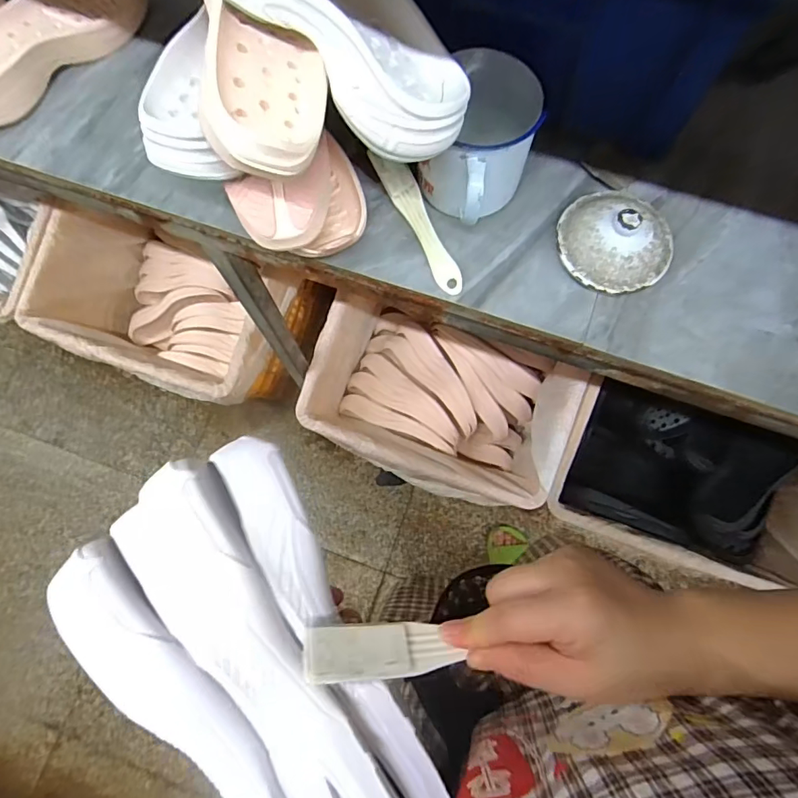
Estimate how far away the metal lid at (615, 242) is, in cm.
43.5
